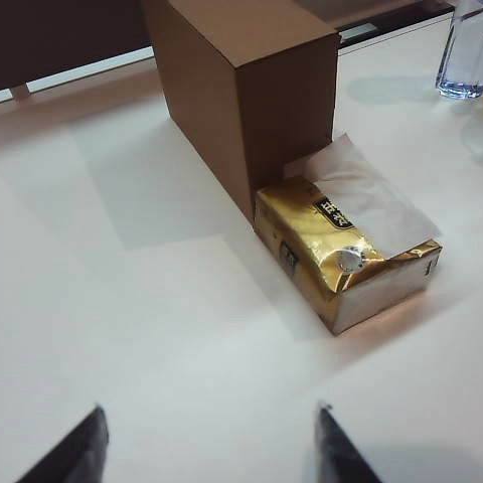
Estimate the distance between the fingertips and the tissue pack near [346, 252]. 26.8 cm.
